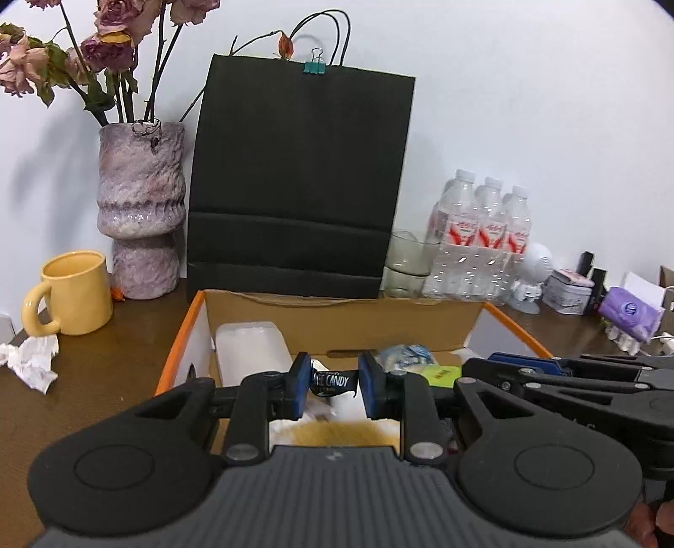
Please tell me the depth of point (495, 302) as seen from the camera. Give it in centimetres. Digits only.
55.7
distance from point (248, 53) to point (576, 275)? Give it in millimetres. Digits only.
779
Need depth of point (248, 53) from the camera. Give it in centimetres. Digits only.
35.3
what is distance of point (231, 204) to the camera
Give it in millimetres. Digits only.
354
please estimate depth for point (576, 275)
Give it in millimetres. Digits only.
568
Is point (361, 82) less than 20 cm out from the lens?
no
